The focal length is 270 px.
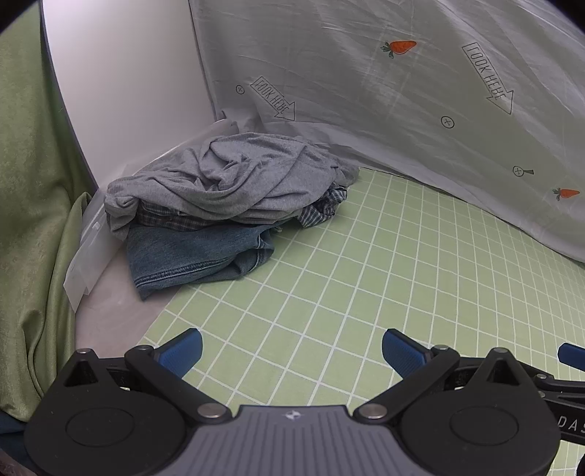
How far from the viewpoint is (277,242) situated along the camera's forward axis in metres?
0.409

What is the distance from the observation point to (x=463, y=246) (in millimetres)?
420

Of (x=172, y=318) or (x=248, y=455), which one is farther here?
(x=172, y=318)

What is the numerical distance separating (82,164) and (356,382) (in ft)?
1.846

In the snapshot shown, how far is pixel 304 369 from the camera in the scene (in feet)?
0.917

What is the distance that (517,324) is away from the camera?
12.16 inches

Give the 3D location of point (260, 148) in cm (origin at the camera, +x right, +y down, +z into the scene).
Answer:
(-5.0, -18.6, 40.4)

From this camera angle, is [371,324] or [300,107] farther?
[300,107]

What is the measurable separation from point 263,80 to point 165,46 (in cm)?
25.9

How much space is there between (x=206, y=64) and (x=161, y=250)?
0.531m

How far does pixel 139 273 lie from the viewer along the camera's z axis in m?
0.327

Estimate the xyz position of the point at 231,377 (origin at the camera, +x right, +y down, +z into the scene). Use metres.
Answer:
(-0.066, 0.120, 0.270)

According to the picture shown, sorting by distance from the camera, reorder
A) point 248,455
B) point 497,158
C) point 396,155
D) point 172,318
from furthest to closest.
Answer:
point 396,155, point 497,158, point 172,318, point 248,455

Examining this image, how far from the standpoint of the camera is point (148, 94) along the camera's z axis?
43.8 cm

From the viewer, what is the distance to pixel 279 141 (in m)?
0.395

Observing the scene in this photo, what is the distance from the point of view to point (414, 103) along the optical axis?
0.441 m

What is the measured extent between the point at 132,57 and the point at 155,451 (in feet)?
2.102

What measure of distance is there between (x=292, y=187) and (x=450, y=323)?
0.286 m

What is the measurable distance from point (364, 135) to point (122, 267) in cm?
55.7

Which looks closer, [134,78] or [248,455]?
[248,455]

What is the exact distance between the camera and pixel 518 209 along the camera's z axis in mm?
461

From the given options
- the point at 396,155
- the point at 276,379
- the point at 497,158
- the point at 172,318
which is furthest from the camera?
the point at 396,155

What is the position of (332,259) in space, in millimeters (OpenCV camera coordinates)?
(58, -7, 388)
